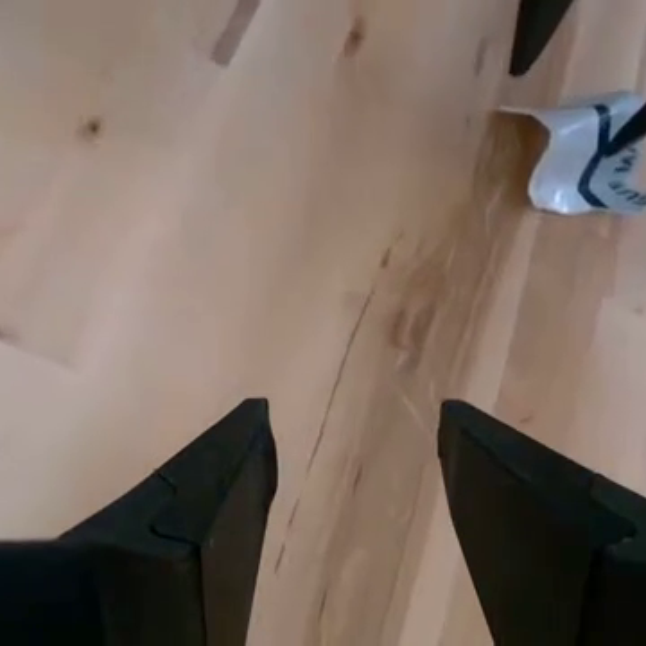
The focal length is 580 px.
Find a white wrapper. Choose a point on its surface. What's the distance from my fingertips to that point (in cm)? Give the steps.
Where the fingertips would meet: at (359, 430), depth ≈ 11.0 cm
White wrapper: at (578, 185), depth ≈ 31.1 cm
Ahead = object depth - fingertip depth = 31.1 - 11.0 = 20.1 cm
Right of the fingertips ≈ 13.7 cm
Down from the fingertips ≈ -9.6 cm
Straight-line distance = sqrt(ahead^2 + right^2 + down^2) = sqrt(20.1^2 + 13.7^2 + (-9.6)^2) = 26.2 cm
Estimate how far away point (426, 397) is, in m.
0.27
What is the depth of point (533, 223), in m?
0.31
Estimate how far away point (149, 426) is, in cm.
22.7
